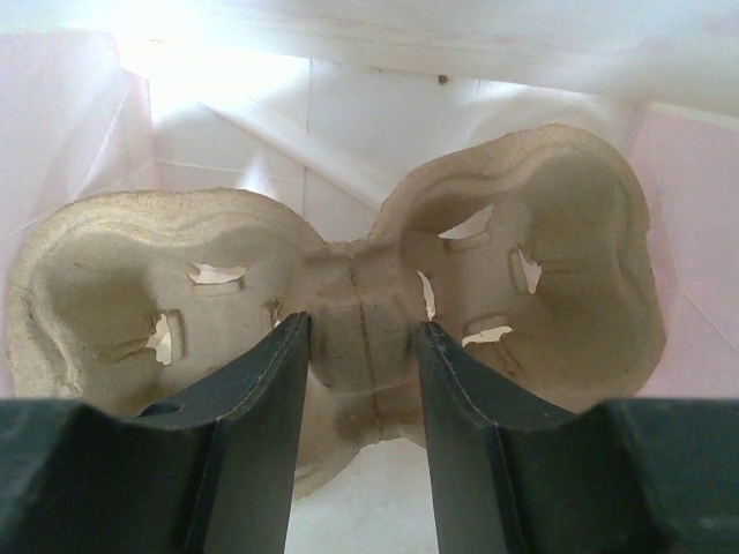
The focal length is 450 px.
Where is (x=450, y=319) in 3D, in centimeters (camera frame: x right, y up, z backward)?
(3.0, -1.6, -16.8)

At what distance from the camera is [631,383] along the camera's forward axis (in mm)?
153

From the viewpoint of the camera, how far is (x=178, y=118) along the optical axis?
21.7 centimetres

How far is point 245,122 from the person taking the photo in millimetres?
218

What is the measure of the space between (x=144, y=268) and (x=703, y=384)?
1.141 ft

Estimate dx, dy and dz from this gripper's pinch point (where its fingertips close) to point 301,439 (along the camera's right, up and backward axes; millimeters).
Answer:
(-21, -37, -2)

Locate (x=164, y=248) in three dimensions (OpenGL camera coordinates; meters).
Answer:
(-0.065, 0.009, -0.141)

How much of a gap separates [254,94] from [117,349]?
12.9cm

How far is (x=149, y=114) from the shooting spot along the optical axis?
21.6 cm

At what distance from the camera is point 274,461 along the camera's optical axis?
0.089 m

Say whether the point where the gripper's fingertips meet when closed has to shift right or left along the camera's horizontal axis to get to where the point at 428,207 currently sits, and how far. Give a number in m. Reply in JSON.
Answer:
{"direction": "right", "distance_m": 0.021}

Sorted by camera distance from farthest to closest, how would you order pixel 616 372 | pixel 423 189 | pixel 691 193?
pixel 691 193, pixel 616 372, pixel 423 189

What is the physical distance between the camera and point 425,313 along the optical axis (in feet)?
0.504

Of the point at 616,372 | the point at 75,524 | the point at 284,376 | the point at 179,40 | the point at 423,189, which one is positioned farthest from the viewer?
the point at 179,40

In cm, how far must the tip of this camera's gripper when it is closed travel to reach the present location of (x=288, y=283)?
3.0

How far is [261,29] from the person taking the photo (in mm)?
197

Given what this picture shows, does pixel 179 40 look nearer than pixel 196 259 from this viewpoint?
No

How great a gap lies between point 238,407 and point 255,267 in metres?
0.083

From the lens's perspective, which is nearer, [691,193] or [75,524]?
[75,524]

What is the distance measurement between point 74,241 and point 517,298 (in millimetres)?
150

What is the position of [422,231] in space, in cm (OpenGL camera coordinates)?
(1.7, 1.5, -15.5)

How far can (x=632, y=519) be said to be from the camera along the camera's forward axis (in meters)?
0.033

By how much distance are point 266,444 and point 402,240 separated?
0.085 m

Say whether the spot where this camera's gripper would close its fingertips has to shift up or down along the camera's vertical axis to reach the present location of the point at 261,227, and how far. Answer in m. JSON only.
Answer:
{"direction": "up", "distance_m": 0.033}

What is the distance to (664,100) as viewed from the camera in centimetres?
21.2

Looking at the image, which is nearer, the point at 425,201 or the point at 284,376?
the point at 284,376

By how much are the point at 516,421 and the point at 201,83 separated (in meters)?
0.206
